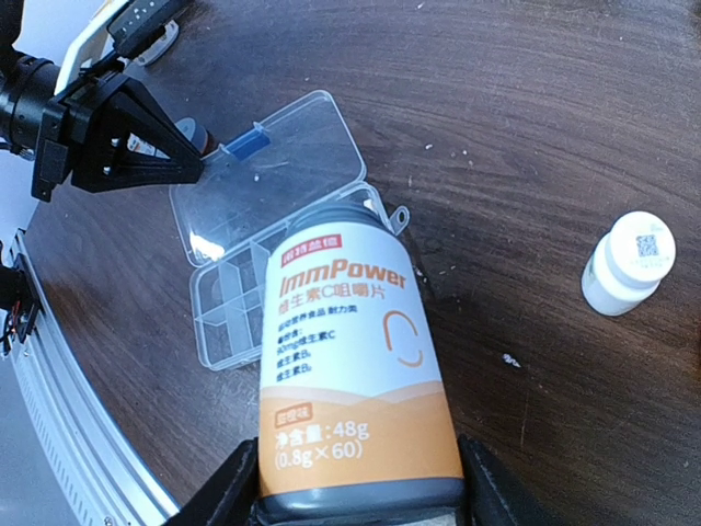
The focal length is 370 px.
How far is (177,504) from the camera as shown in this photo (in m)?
0.189

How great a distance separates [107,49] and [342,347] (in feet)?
0.770

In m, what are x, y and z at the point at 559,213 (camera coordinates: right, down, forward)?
(0.099, -0.023, 0.162)

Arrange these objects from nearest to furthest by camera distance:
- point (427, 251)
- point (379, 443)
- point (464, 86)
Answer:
1. point (379, 443)
2. point (427, 251)
3. point (464, 86)

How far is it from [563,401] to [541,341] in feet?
0.095

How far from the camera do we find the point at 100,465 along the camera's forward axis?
22.8cm

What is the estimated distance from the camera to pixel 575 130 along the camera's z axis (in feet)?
0.560

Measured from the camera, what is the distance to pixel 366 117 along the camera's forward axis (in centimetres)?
23.0

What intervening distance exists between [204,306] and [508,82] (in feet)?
0.759

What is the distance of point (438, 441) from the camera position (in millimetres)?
73

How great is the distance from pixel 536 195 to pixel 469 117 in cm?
6.4

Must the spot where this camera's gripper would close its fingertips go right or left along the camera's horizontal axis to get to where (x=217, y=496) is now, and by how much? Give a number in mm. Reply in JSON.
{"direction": "left", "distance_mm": 31}

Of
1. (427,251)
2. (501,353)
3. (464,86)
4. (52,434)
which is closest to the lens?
(501,353)

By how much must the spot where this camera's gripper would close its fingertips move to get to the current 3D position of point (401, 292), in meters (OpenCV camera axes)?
(0.010, -0.046, 0.006)

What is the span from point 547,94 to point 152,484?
362mm

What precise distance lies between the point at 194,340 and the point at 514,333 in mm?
192

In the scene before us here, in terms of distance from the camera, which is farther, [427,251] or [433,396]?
[427,251]

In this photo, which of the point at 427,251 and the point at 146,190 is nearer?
the point at 427,251

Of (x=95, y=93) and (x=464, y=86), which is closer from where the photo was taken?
(x=95, y=93)

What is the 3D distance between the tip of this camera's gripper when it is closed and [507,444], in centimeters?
8.3

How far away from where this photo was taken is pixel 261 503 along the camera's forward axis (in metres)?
0.069

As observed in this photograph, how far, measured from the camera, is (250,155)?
227 millimetres

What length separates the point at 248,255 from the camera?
0.213 m

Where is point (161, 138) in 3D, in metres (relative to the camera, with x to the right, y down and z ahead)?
(-0.118, -0.074, 0.197)

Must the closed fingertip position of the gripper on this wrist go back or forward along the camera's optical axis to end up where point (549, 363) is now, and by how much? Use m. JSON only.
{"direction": "forward", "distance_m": 0.051}

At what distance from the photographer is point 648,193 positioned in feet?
0.474

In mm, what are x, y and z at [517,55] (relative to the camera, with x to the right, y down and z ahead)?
(105, -133, 201)
